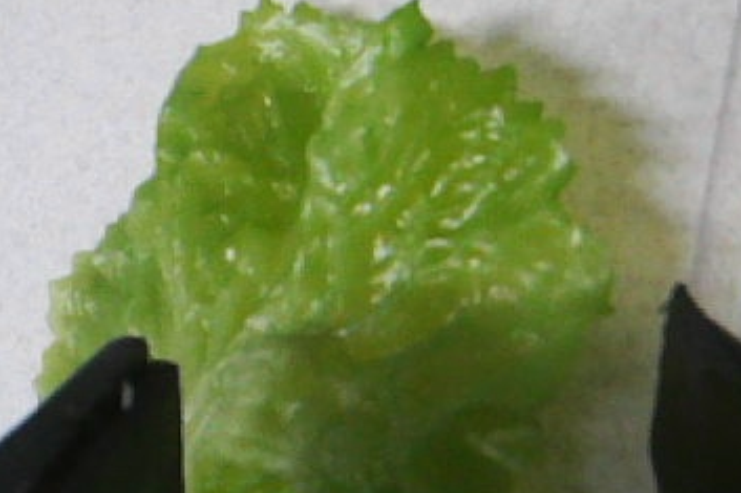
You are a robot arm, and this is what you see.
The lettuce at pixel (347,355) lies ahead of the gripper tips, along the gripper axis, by 2.7 centimeters.
